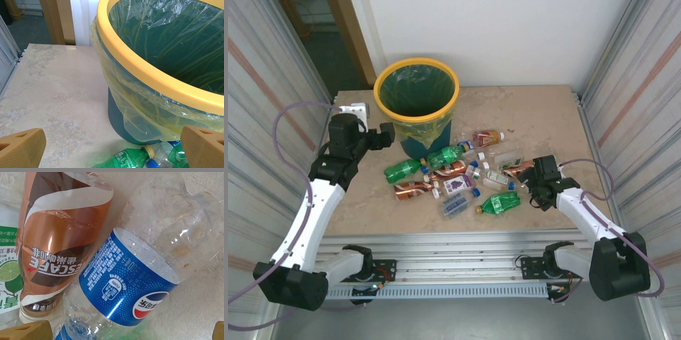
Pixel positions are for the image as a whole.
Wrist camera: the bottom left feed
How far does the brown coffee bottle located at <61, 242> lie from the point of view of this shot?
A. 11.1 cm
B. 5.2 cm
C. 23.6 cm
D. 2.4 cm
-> A
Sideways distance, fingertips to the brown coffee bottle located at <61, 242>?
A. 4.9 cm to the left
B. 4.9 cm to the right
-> A
